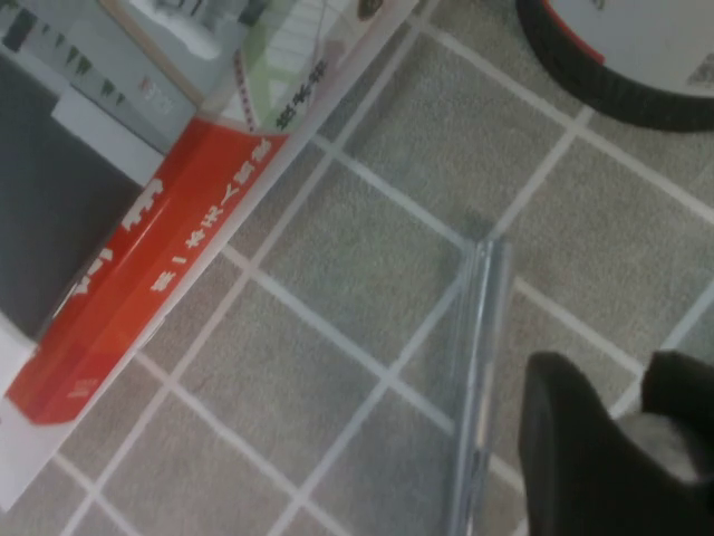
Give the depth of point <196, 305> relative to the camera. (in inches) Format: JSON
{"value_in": 7.8}
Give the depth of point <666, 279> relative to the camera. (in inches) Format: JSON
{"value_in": 6.6}
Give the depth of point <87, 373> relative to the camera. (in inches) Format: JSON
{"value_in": 7.4}
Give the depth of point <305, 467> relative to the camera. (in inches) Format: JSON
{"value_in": 7.3}
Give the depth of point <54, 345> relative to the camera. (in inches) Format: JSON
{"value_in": 7.2}
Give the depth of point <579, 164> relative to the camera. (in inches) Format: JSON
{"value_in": 6.8}
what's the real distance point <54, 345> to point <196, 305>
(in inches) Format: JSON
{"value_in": 1.5}
